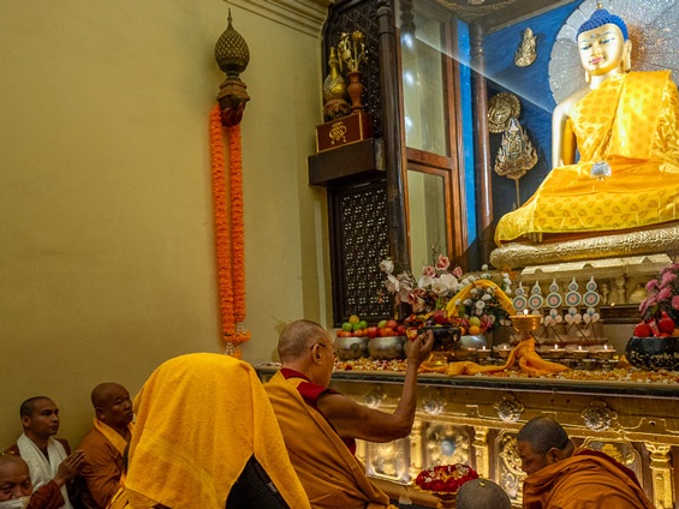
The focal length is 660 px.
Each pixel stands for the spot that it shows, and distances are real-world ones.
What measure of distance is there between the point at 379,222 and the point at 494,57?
2451mm

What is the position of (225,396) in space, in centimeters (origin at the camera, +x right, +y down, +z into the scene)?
(-34, 43, 203)

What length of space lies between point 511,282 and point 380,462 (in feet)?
6.76

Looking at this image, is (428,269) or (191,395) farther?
(428,269)

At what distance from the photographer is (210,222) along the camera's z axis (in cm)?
600

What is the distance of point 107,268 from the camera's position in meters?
5.22

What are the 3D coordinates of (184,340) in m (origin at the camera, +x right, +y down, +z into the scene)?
(-1.31, 0.73, 5.71)

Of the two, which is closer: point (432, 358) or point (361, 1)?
point (432, 358)

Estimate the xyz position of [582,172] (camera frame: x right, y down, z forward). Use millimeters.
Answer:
(2310, -784, 6178)

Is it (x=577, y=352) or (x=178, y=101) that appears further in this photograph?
(x=178, y=101)

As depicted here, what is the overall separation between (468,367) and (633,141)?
3.29 meters

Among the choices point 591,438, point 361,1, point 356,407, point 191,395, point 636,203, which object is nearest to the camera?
point 191,395

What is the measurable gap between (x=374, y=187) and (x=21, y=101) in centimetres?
315

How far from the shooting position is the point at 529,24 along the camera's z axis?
23.6 feet

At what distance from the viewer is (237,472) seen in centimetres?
197

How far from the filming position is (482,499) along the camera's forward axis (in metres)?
2.08

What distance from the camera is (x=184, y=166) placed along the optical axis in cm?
586

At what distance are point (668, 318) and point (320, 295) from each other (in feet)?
12.1

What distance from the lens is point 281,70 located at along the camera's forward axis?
6775mm

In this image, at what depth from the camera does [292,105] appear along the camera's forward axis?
6.85 metres

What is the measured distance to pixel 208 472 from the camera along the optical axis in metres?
2.00

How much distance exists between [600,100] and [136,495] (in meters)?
6.01

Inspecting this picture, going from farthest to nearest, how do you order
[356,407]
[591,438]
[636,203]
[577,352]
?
[636,203] → [577,352] → [591,438] → [356,407]
